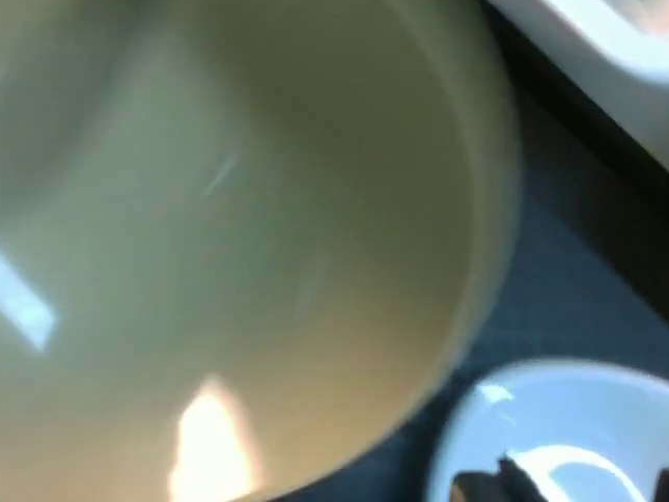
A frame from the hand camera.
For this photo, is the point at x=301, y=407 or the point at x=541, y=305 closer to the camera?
The point at x=301, y=407.
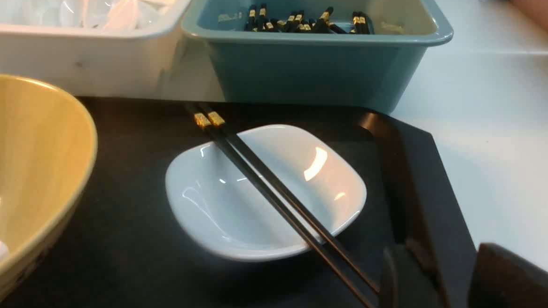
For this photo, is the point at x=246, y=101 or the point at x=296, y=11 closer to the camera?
The point at x=246, y=101.
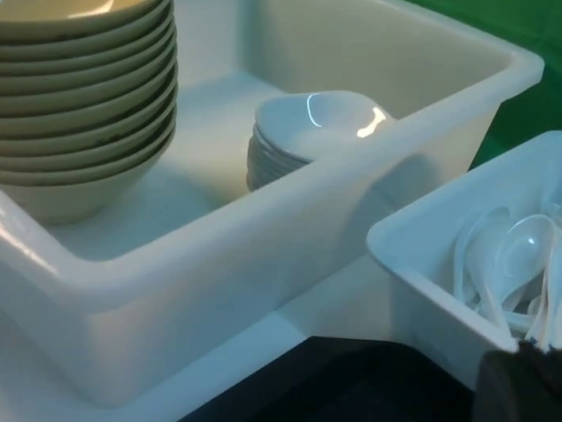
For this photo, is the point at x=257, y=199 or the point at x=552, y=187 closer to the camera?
The point at x=257, y=199.
